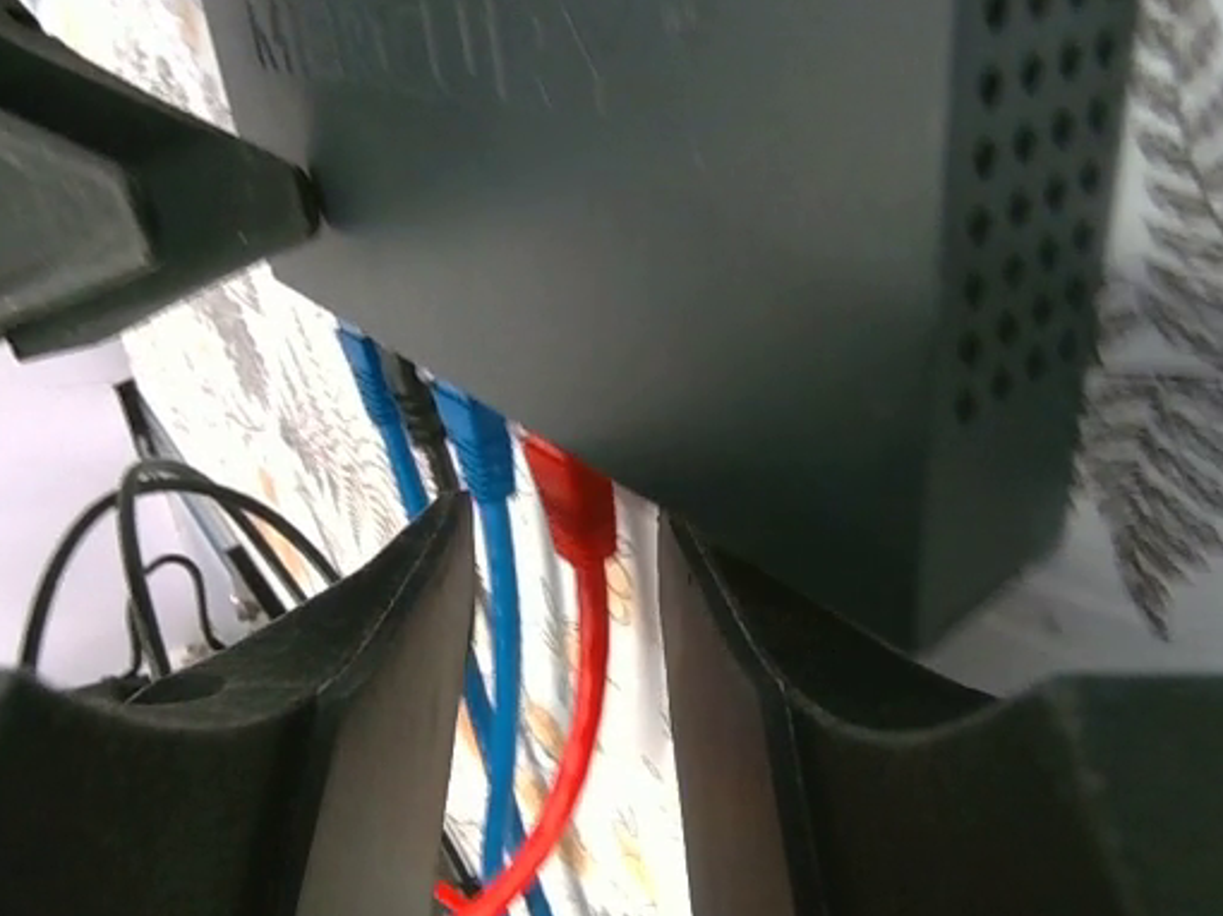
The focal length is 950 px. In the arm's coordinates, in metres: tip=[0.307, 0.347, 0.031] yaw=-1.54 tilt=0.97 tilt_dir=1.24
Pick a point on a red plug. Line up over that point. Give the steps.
Red plug: at (574, 490)
Going straight down, the gripper lands at: (565, 513)
Gap right in the image ≈ 0.001 m
Gap up in the image ≈ 0.005 m
Image right, in the arm's axes = (cos(yaw), sin(yaw)) = (cos(-1.54), sin(-1.54)) = (0.031, -1.000)
Image up, in the arm's axes = (-sin(yaw), cos(yaw)) = (1.000, 0.031)
Move = gap right × image right + gap up × image up = 0.001 × (0.031, -1.000) + 0.005 × (1.000, 0.031) = (0.005, -0.001) m
New position = tip + move = (0.307, 0.347) + (0.005, -0.001) = (0.312, 0.346) m
Length of the move = √(0.005² + (-0.001)²) = 0.005 m
Lined up to begin with (within 0.02 m)? 0.005 < 0.02, so yes
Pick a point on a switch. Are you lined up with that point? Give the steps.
Switch: at (718, 118)
Going straight down, the gripper lands at: (565, 513)
Gap right in the image ≈ 0.037 m
Gap up in the image ≈ 0.074 m
Image right, in the arm's axes = (cos(yaw), sin(yaw)) = (cos(-1.54), sin(-1.54)) = (0.031, -1.000)
Image up, in the arm's axes = (-sin(yaw), cos(yaw)) = (1.000, 0.031)
Move = gap right × image right + gap up × image up = 0.037 × (0.031, -1.000) + 0.074 × (1.000, 0.031) = (0.075, -0.035) m
New position = tip + move = (0.307, 0.347) + (0.075, -0.035) = (0.382, 0.312) m
Length of the move = √(0.075² + (-0.035)²) = 0.083 m
Lined up (within 0.02 m)? 0.083 ≥ 0.02, so no
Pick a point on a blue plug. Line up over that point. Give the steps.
Blue plug: at (478, 440)
Going straight down, the gripper lands at: (565, 513)
Gap right in the image ≈ -0.026 m
Gap up in the image ≈ 0.000 m
Image right, in the arm's axes = (cos(yaw), sin(yaw)) = (cos(-1.54), sin(-1.54)) = (0.031, -1.000)
Image up, in the arm's axes = (-sin(yaw), cos(yaw)) = (1.000, 0.031)
Move = gap right × image right + gap up × image up = -0.026 × (0.031, -1.000) + 0.000 × (1.000, 0.031) = (-0.001, 0.026) m
New position = tip + move = (0.307, 0.347) + (-0.001, 0.026) = (0.306, 0.373) m
Length of the move = √((-0.001)² + 0.026²) = 0.026 m
Lined up to begin with (within 0.02 m)? 0.026 ≥ 0.02, so no
